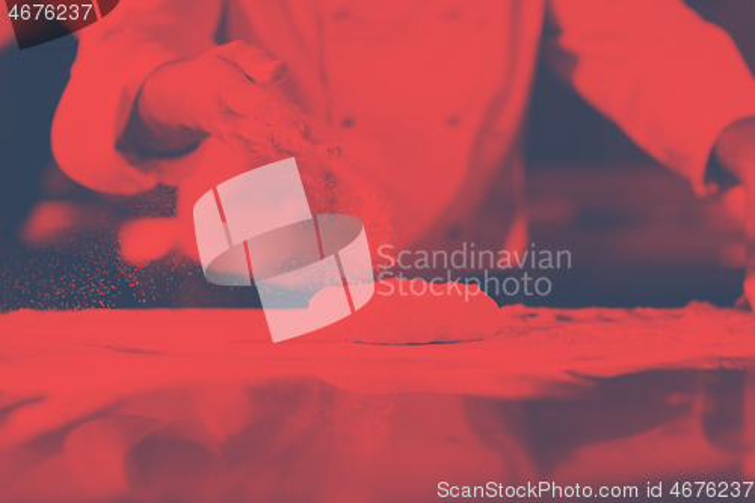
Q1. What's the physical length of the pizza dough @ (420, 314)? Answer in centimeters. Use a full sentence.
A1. Taking its longest dimension, the pizza dough @ (420, 314) measures about 18.0cm.

